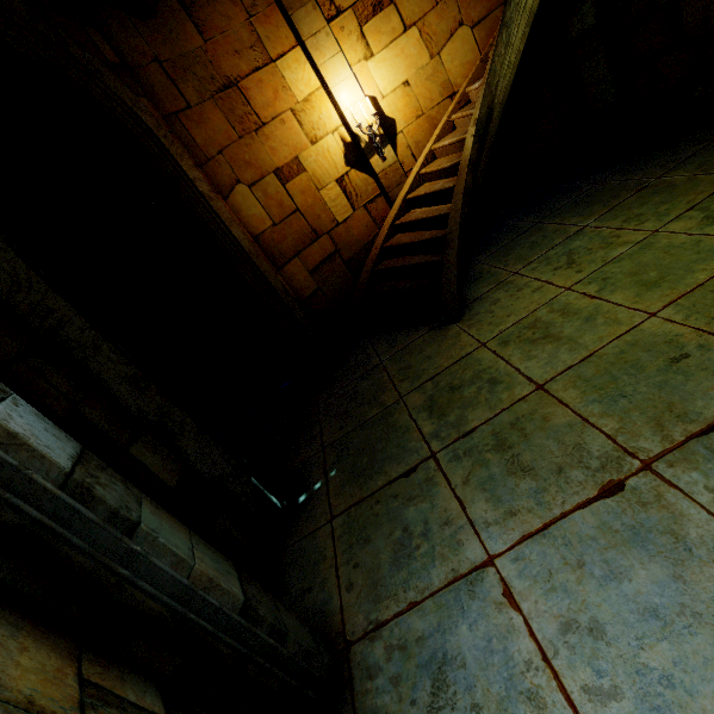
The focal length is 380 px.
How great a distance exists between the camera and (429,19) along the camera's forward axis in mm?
6331

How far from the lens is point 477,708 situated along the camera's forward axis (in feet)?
6.07

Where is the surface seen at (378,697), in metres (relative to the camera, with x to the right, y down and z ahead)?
(0.13, 1.96, 2.14)

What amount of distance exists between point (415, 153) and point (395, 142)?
1.40 ft

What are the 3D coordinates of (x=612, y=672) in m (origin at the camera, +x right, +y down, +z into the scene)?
(1.16, 1.44, 1.68)

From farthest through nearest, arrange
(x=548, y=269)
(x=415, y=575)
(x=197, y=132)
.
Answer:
(x=197, y=132)
(x=548, y=269)
(x=415, y=575)

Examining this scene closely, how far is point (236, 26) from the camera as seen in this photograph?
5962 mm

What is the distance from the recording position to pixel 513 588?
2184 millimetres

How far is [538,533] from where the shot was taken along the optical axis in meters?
2.35

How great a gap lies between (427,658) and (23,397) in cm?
298

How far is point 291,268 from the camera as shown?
6545 mm

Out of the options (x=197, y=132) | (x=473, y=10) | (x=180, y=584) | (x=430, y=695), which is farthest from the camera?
(x=473, y=10)

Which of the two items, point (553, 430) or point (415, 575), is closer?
point (415, 575)

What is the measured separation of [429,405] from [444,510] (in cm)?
132

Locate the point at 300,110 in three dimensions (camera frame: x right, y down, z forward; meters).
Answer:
(-0.93, -4.12, 6.51)

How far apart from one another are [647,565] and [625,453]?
2.39 ft

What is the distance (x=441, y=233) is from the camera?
18.2ft

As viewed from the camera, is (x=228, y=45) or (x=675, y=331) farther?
(x=228, y=45)

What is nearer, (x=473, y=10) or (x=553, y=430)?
(x=553, y=430)

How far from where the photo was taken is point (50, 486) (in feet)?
5.03

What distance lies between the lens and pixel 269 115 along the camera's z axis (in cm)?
633

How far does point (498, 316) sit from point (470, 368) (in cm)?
95

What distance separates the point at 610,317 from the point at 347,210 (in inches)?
197
